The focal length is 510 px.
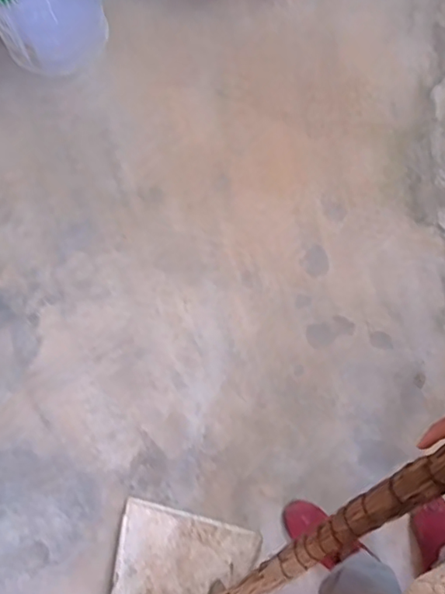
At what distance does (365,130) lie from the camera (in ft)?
4.062

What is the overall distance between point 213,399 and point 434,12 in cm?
112.6

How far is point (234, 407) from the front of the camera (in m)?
1.112

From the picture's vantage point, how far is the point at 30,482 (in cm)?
105.8

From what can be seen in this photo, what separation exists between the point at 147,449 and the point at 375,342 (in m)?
0.557

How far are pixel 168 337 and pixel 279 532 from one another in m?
0.470

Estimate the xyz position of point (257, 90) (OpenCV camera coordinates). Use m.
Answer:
(0.087, -0.507, 1.244)

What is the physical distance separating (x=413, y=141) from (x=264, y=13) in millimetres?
495

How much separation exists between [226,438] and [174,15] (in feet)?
3.379

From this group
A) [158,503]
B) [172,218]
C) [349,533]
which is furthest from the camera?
[172,218]

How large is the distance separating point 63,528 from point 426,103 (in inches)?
50.75

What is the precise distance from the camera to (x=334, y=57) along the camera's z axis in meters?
1.279

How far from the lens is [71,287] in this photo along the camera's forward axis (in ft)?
3.767

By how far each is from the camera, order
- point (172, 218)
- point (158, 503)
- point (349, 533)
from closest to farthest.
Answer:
point (349, 533) < point (158, 503) < point (172, 218)

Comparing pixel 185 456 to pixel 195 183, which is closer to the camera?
pixel 185 456

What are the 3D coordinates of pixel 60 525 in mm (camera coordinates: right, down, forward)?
(-329, 465, 1043)

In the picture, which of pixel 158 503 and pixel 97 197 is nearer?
pixel 158 503

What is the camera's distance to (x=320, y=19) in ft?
4.237

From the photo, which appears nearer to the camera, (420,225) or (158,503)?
(158,503)

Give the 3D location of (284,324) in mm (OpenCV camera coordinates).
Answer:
(142, 62, 1153)

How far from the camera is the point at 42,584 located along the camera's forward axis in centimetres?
101.0

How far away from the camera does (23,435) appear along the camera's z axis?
42.52 inches

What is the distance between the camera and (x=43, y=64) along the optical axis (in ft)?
3.918
